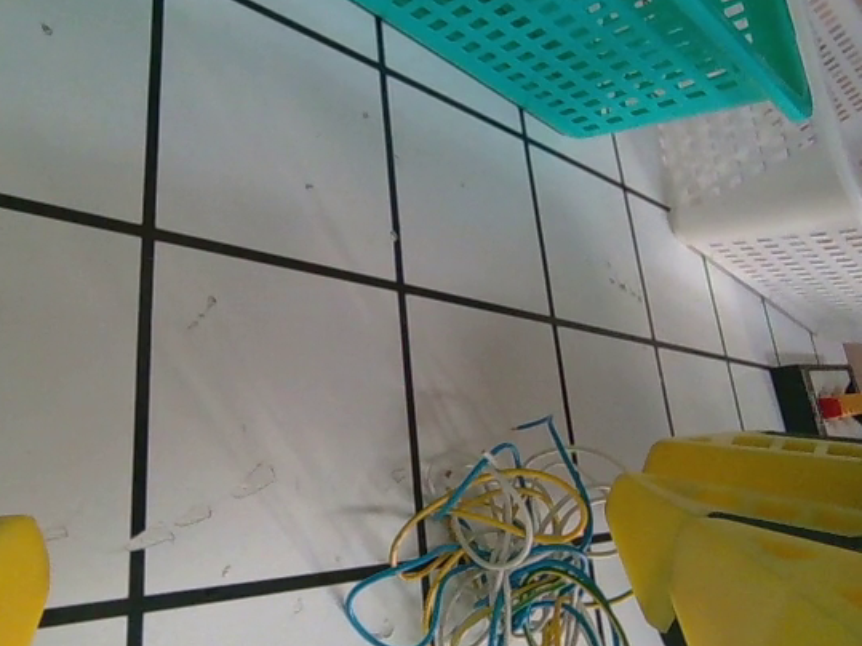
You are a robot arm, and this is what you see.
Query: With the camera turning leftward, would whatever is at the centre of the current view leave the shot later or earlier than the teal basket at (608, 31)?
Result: later
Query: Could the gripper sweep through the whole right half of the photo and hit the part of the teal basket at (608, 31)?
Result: yes
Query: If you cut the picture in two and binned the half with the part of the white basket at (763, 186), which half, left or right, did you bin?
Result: right
